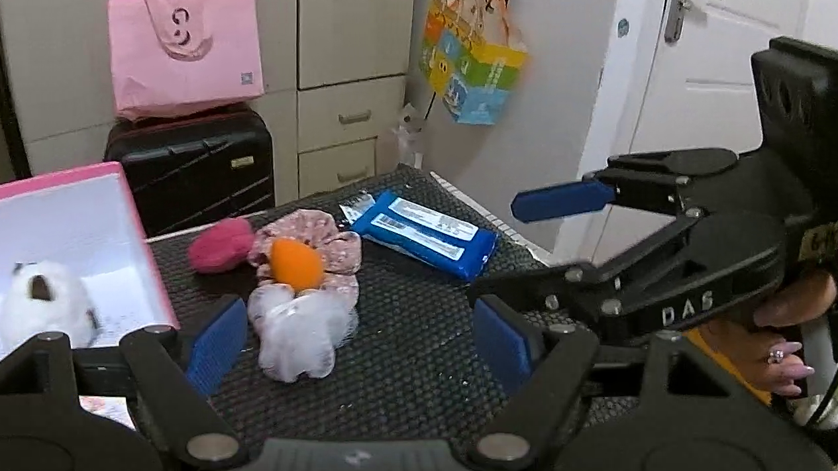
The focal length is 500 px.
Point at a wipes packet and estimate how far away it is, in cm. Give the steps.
Position in the image: (425, 234)
Endpoints: (362, 210), (489, 261)
Apparent span = √((489 - 362)² + (261 - 210)²) = 137 px
True span ≈ 13.3 cm
Distance = focal length × true span / apparent span = 500 × 13.3 / 137 = 48.5 cm
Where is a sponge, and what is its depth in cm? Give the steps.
Position in the image: (297, 265)
Endpoints: (269, 251), (323, 280)
Apparent span = √((323 - 269)² + (280 - 251)²) = 61 px
True span ≈ 4.8 cm
Distance = focal length × true span / apparent span = 500 × 4.8 / 61 = 39.3 cm
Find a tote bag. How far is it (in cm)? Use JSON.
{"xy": [187, 52], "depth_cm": 93.9}
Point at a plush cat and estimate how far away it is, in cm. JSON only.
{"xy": [48, 303], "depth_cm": 28.4}
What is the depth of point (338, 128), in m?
1.377
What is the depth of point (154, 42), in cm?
91.0
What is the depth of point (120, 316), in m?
0.363
